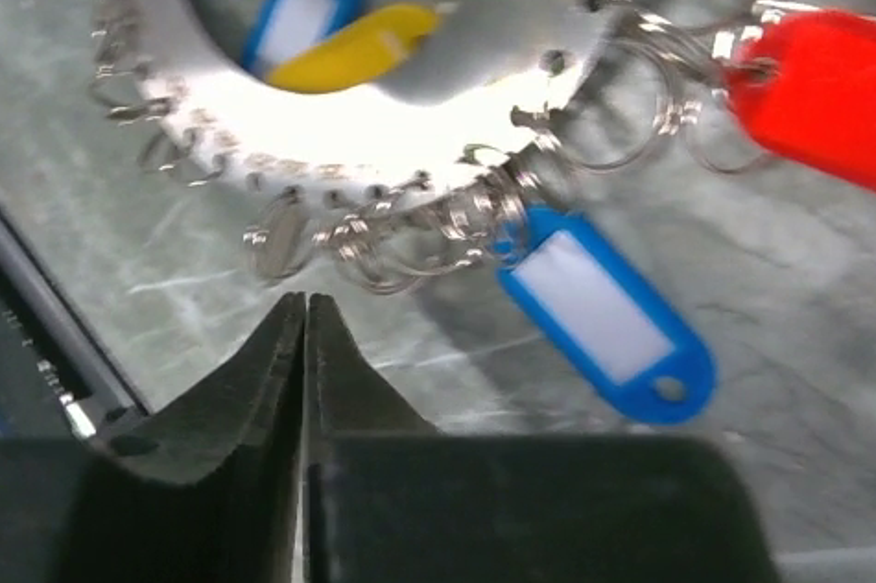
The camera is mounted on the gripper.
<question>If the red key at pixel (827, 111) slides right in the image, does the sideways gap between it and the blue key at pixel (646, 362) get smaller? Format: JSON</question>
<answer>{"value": "no"}</answer>
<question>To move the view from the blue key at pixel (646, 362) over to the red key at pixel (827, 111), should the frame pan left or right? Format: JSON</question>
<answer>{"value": "right"}</answer>
